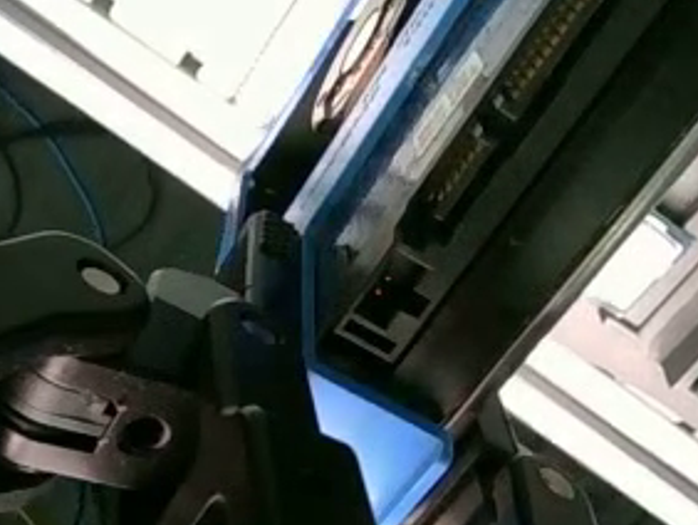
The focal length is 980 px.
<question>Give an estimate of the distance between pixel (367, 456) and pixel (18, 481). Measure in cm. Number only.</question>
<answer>5.0</answer>
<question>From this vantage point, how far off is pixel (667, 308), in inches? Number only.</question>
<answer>14.2</answer>
